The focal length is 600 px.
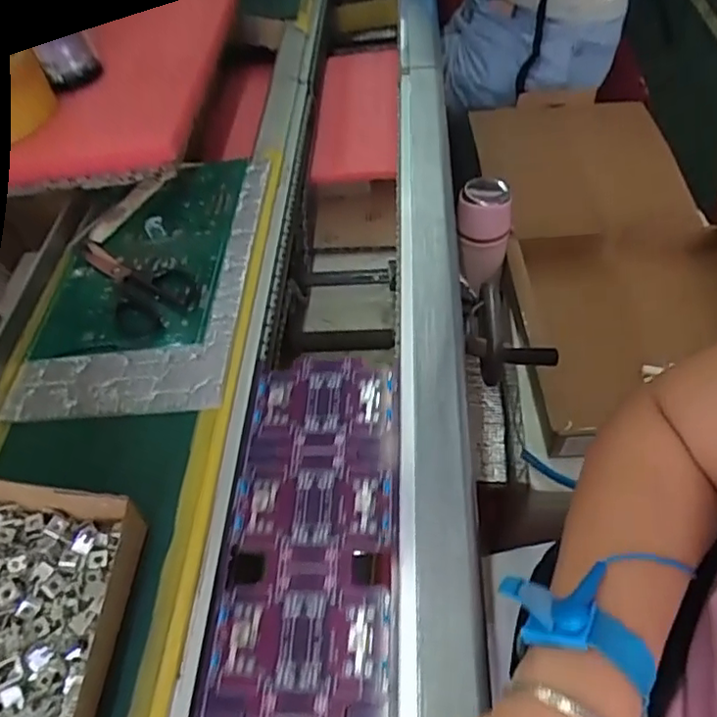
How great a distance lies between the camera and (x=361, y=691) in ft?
1.077

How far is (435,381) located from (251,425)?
14.0 cm

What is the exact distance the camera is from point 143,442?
0.461 m

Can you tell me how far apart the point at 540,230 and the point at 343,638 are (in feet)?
3.633

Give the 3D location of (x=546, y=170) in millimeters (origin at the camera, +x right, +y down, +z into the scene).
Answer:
(346, -346, 1108)

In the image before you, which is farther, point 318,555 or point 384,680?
point 318,555

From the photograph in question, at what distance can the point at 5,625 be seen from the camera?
336 millimetres

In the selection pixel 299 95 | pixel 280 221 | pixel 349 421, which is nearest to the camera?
pixel 349 421

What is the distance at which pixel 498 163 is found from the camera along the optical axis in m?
1.095

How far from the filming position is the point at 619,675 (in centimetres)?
26.2

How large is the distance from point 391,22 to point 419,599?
894 mm

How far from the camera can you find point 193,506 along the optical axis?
1.316ft

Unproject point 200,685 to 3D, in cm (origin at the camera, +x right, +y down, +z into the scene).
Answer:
(-9.0, 18.5, 34.0)

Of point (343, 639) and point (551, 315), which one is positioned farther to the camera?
point (551, 315)

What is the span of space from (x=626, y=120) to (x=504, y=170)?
0.716 feet

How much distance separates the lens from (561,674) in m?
0.265

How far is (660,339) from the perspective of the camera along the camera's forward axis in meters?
0.793

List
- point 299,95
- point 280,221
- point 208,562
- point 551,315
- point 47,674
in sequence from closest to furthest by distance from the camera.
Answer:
point 47,674 → point 208,562 → point 280,221 → point 299,95 → point 551,315

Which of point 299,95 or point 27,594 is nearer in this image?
point 27,594

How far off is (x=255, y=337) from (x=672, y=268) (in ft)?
1.844

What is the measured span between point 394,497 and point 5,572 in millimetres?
236

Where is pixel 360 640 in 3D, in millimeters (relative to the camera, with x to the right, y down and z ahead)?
(1, 160, 342)

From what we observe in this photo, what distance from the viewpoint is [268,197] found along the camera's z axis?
588 millimetres
